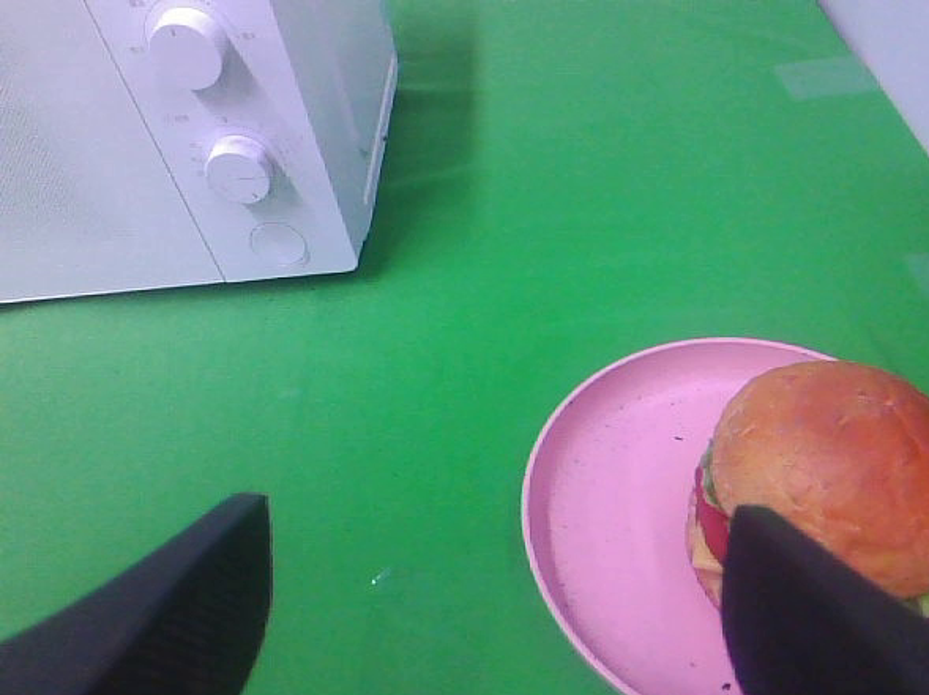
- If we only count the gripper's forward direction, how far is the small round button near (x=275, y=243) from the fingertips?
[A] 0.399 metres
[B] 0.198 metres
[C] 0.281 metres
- [A] 0.399 metres
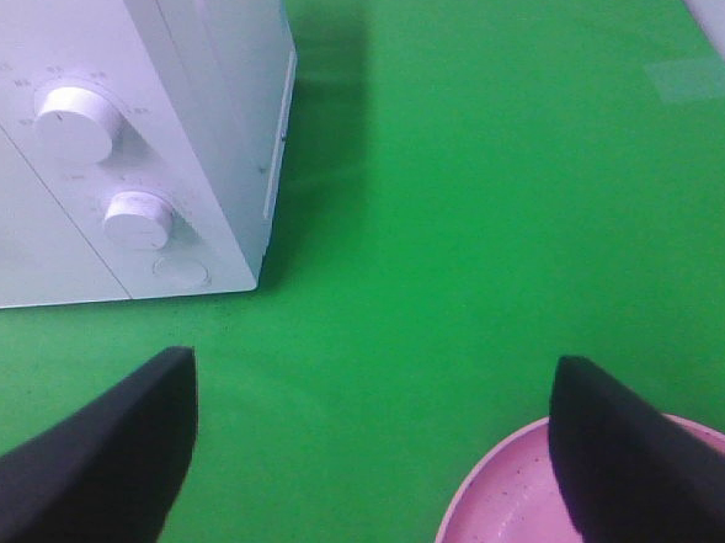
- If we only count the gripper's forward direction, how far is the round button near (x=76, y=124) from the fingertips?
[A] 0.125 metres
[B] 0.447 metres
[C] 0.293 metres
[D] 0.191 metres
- [D] 0.191 metres
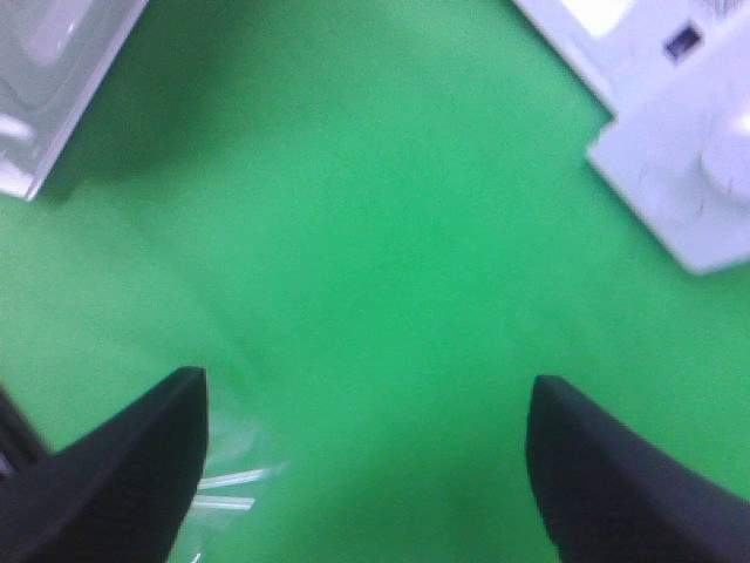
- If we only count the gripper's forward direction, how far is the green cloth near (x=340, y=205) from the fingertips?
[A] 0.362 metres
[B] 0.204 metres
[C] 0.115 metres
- [B] 0.204 metres
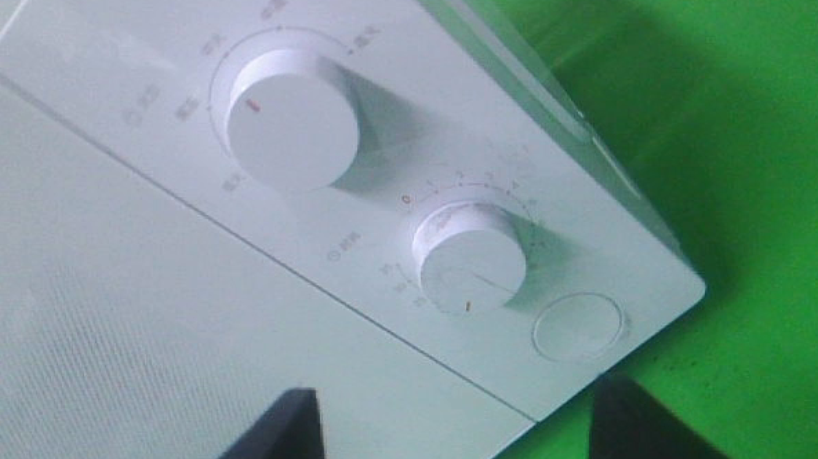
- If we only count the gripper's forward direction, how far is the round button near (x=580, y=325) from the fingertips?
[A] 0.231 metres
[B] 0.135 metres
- [B] 0.135 metres
